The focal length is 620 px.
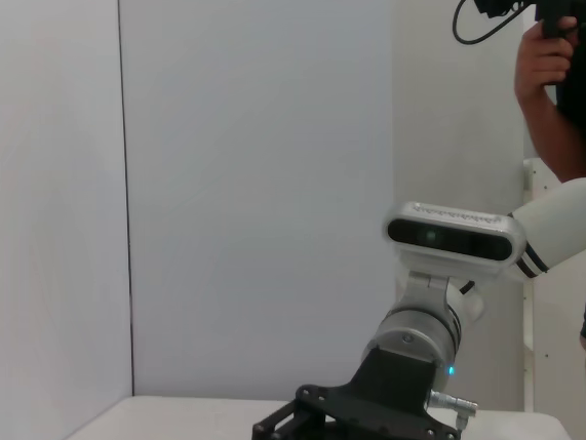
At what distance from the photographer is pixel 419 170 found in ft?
5.14

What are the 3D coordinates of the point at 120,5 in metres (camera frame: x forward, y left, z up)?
(0.852, 0.233, 0.291)

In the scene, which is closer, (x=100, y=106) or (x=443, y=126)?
(x=100, y=106)

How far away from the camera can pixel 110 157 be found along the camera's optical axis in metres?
0.84

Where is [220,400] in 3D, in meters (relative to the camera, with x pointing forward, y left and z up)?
(0.885, 0.103, -0.256)

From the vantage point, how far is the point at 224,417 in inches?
32.32

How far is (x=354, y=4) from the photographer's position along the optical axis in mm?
798

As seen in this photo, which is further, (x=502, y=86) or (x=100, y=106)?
(x=502, y=86)

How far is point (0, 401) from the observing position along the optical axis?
2.079ft

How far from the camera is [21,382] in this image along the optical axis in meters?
0.67

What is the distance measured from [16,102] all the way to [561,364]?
1291mm

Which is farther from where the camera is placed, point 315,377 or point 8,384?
point 315,377

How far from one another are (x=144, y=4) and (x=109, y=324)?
0.43 metres

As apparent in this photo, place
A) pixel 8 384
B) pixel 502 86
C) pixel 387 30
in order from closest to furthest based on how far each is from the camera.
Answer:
1. pixel 8 384
2. pixel 387 30
3. pixel 502 86

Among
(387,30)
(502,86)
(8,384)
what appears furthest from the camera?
(502,86)

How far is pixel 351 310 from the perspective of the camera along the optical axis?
82.8 centimetres

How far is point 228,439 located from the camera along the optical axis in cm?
75.0

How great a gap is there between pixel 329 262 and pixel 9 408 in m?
0.41

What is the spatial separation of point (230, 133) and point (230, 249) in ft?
0.51

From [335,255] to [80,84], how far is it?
1.273ft

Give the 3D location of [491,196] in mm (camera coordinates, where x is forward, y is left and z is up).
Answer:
(1580, -496, 59)

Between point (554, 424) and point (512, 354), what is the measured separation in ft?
2.60

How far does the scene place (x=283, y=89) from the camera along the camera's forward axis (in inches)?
32.04
